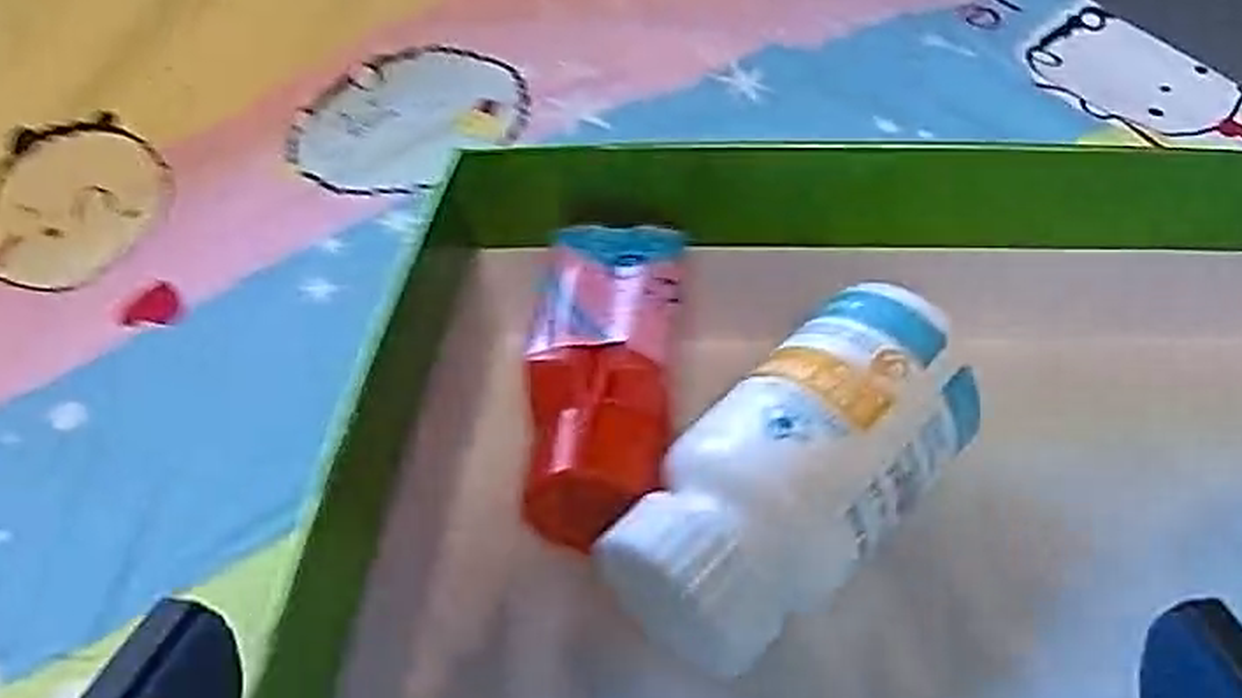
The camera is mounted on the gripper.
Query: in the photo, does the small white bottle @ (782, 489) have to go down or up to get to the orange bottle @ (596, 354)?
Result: up
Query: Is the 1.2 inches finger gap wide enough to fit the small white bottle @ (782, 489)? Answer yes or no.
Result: no
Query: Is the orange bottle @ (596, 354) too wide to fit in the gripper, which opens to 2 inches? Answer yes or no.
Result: no
